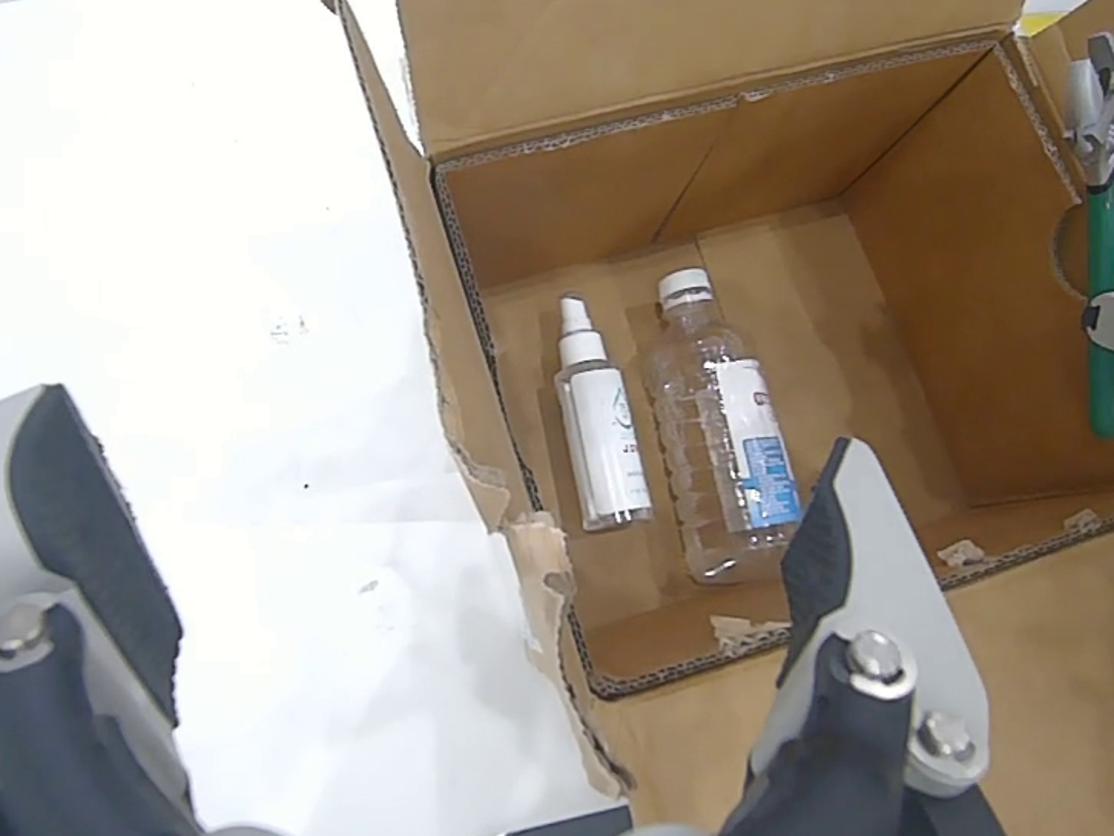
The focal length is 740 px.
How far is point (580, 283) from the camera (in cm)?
47.2
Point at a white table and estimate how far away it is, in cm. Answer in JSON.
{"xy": [49, 206], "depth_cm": 47.3}
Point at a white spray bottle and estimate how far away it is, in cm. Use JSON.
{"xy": [605, 427], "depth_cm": 41.6}
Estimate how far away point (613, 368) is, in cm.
42.7
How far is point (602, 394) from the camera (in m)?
0.420
